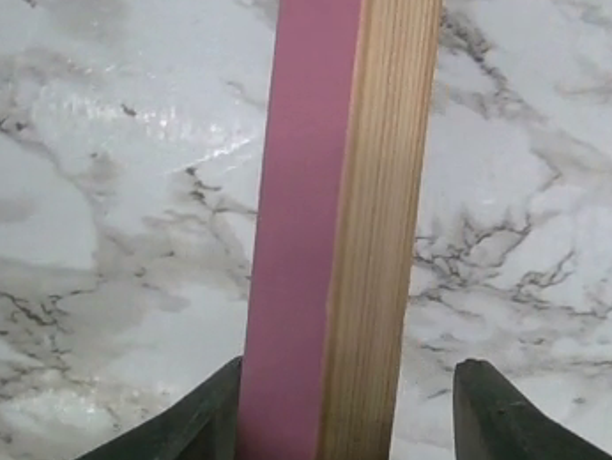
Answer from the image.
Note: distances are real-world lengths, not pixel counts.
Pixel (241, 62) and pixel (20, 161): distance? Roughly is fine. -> 10cm
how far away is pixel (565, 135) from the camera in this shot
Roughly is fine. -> 30cm
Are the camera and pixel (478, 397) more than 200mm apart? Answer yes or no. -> no
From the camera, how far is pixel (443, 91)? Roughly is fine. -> 30cm
